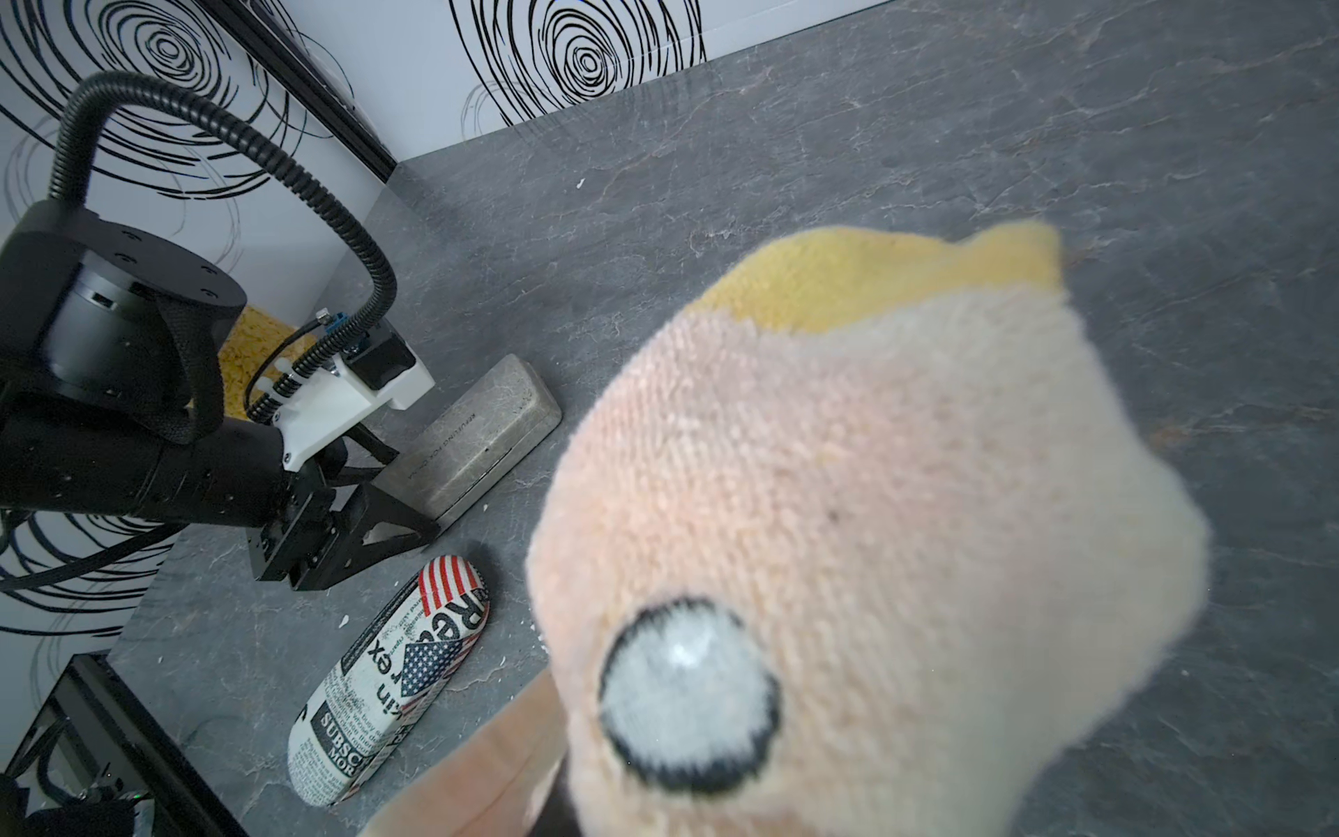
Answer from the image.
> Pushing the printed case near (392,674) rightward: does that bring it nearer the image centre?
Yes
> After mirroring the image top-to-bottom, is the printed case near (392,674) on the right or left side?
Left
